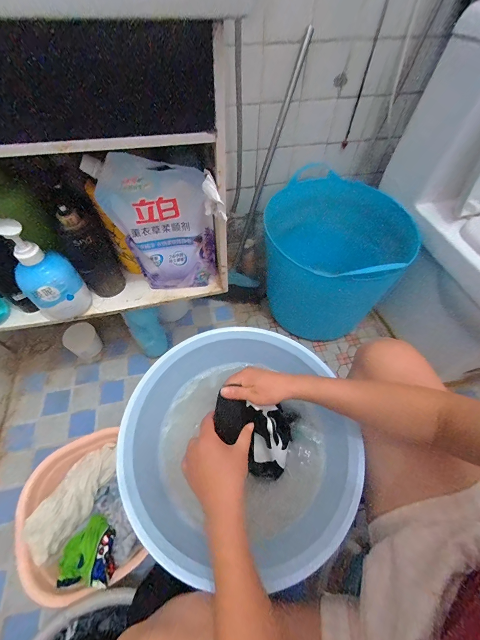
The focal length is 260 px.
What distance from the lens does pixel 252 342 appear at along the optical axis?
56.4 centimetres

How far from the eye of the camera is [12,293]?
0.49m

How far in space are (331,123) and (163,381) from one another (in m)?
0.90

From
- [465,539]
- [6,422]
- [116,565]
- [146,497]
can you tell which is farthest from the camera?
[6,422]

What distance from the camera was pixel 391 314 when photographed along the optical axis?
93.0cm

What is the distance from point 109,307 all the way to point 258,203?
61.0cm

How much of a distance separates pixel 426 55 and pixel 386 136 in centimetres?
21.1

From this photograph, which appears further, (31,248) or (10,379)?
(10,379)

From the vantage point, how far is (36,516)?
20.12 inches

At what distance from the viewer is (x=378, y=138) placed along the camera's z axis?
0.81m

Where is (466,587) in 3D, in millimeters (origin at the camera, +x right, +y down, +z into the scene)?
(243, 286, 283)

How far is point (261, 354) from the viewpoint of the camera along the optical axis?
58.7 cm

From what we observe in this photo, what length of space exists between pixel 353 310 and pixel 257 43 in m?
0.81

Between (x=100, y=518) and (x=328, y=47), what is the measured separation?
1.17 metres

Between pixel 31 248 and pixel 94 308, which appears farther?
pixel 94 308

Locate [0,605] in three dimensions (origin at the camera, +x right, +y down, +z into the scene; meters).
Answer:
(-0.477, 0.567, 0.526)

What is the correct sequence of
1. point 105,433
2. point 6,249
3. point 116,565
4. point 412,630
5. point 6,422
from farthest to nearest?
point 6,422, point 105,433, point 116,565, point 6,249, point 412,630

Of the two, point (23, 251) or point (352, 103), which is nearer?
point (23, 251)

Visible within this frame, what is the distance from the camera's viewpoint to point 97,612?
450 mm

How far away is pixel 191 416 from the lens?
56.3 centimetres

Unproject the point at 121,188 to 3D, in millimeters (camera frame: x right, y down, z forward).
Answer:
(-186, -207, 416)

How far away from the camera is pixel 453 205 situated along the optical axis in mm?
765

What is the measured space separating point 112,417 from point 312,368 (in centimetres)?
57.9
